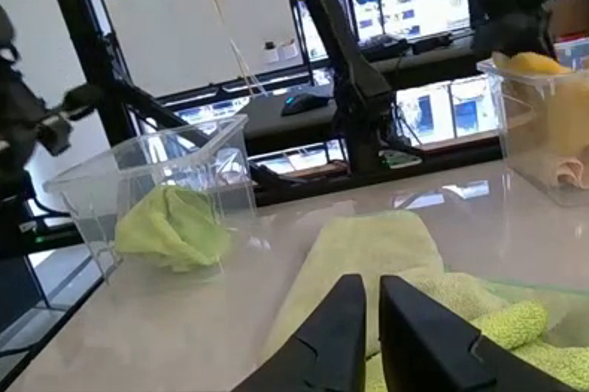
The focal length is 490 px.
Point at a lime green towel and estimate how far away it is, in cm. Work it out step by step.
Pixel: (169, 231)
Edges: (128, 212), (227, 245)
Apparent span = sqrt((227 - 128)^2 + (245 - 212)^2) = 104 px
Physical span ≈ 11.4 cm
Distance = focal length * physical span / apparent span = 490 * 11.4 / 104 = 53.7 cm
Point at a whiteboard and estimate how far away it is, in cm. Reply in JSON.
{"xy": [173, 36], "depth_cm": 325.5}
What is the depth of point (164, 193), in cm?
52.0
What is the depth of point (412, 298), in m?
0.09
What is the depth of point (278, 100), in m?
1.30
